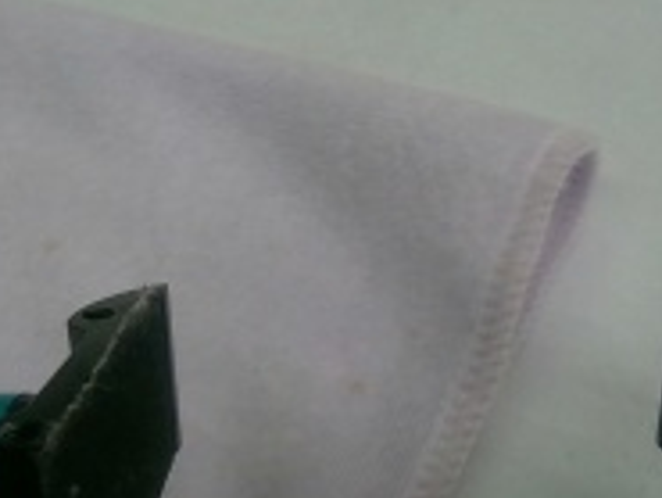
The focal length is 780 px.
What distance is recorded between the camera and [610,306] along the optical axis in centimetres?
13.7

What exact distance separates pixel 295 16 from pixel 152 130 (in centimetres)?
4.8

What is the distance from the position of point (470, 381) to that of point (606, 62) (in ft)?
0.27

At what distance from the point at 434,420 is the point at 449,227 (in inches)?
1.61

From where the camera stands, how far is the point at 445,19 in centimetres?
18.9

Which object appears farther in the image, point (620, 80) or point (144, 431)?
point (620, 80)

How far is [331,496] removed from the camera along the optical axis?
0.409 feet

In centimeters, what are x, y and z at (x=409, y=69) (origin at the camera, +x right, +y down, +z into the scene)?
(1.8, -4.1, 18.1)

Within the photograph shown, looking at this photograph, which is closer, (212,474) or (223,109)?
(212,474)

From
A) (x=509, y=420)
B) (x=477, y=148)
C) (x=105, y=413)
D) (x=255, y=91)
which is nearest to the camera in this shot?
(x=105, y=413)

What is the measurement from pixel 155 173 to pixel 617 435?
110mm

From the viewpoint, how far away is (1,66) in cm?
20.7

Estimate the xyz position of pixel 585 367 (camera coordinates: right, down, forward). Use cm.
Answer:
(4.3, 2.0, 13.1)

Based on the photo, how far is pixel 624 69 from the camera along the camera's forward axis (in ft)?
0.56

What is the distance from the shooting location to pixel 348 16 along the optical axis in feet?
0.64

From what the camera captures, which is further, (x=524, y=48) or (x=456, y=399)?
(x=524, y=48)

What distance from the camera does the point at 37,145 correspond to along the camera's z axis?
0.19 m

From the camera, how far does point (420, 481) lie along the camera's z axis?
12.4cm

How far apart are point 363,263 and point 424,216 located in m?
0.02

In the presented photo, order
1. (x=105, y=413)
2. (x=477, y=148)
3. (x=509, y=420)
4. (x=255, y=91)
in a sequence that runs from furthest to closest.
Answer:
(x=255, y=91) → (x=477, y=148) → (x=509, y=420) → (x=105, y=413)

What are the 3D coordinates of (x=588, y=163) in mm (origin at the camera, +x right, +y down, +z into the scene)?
(52, -17, 157)

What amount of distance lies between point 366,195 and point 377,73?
0.04 meters

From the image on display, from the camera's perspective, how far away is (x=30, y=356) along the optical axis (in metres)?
0.15
